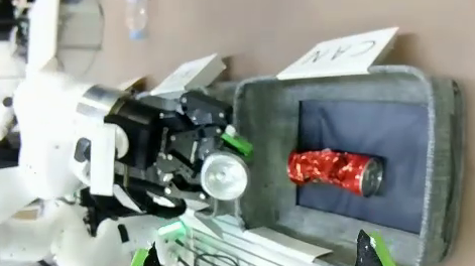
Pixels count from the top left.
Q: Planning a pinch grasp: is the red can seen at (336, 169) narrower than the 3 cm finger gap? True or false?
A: false
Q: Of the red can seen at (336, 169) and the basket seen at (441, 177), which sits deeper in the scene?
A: the red can
